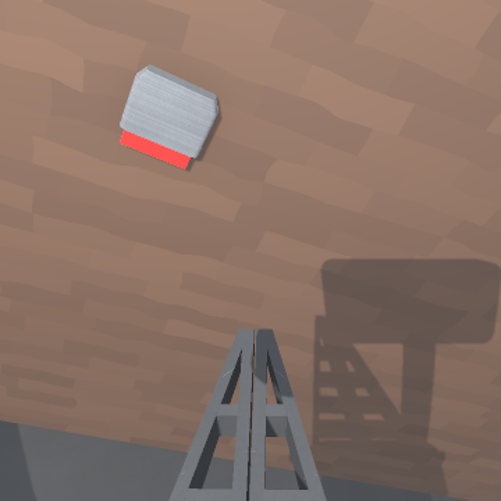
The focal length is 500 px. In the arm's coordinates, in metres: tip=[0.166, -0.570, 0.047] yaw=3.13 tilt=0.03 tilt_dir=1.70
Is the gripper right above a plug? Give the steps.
Plug: pixel (167, 116)
Going straight down, the gripper lands at: (262, 118)
Gap right in the picture: about -0.043 m
Gap up in the picture: about 0.006 m
Picture right, in the arm's axes = (cos(yaw), sin(yaw)) = (cos(3.13), sin(3.13)) = (-1.000, 0.012)
Picture up, in the arm's axes = (-sin(yaw), cos(yaw)) = (-0.012, -1.000)
Move = gap right * picture right + gap up * picture up = -0.043 * (-1.000, 0.012) + 0.006 * (-0.012, -1.000) = (0.043, -0.007) m
New position = tip + move = (0.166, -0.570) + (0.043, -0.007) = (0.209, -0.577) m
Distance to move = sqrt(0.043^2 + (-0.007)^2) = 0.044 m
Lined up (within 0.02 m)? 0.044 >= 0.02, so no
